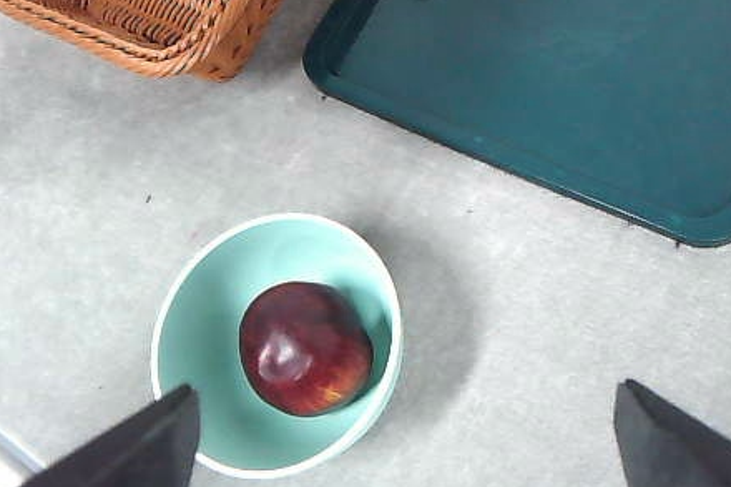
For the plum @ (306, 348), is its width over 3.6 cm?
Yes.
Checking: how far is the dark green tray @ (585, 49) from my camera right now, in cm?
The depth is 40 cm.
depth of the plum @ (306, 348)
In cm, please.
33 cm from the camera.
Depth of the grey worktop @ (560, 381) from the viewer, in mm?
Maybe 349 mm.
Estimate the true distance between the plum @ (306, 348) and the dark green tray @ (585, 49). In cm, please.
Approximately 22 cm.
